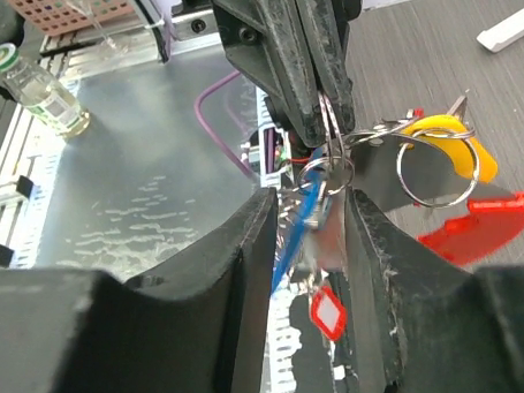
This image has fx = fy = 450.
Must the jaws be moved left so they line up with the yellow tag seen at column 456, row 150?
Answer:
nope
